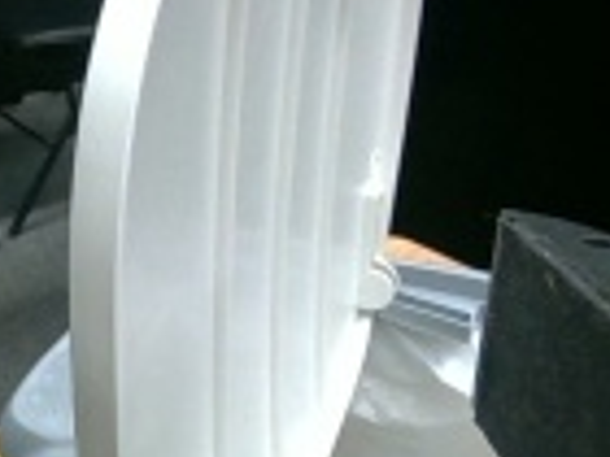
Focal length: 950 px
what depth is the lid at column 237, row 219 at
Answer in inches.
6.4
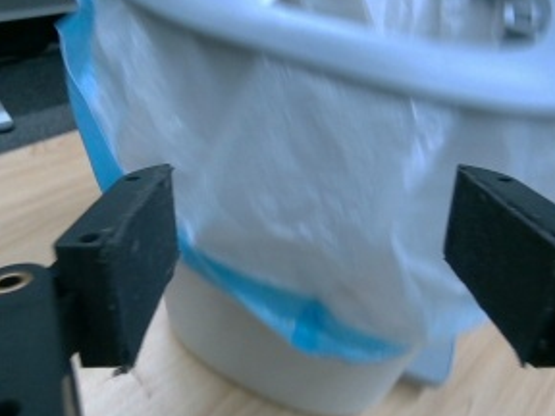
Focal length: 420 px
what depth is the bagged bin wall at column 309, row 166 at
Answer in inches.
5.1
